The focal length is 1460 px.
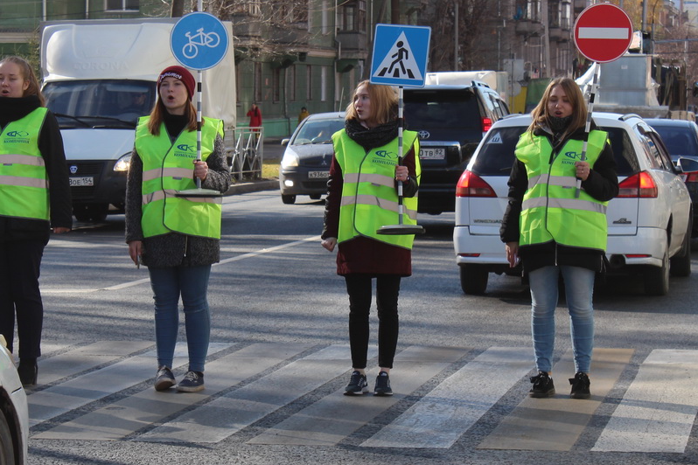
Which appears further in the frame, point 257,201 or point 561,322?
point 257,201

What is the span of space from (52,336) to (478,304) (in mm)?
3859

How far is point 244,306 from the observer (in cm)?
1223

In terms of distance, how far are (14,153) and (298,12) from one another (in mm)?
42632

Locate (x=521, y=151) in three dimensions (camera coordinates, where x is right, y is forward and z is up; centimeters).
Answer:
(100, 844, 47)

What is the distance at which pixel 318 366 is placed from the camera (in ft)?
30.6

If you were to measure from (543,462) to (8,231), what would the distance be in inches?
136

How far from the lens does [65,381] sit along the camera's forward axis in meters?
8.71

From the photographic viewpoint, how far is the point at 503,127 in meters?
13.0

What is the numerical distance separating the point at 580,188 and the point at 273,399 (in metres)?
2.10

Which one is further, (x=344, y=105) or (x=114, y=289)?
(x=344, y=105)

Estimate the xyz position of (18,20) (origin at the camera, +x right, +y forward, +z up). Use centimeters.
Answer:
(-1105, 4824, 710)

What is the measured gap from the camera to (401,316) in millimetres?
11713

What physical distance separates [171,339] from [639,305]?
5.48 metres

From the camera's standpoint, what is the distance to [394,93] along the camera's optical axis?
8468mm

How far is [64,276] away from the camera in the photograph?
1435 centimetres

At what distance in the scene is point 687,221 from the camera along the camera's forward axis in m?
14.6

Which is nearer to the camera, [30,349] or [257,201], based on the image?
[30,349]

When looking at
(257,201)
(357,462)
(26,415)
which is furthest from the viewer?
(257,201)

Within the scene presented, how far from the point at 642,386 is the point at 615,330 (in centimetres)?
246

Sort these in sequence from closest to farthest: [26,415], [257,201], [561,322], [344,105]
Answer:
[26,415]
[561,322]
[257,201]
[344,105]

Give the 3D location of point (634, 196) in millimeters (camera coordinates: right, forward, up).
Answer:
(2406, 12394, 307)

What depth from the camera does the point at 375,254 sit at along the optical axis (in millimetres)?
8181
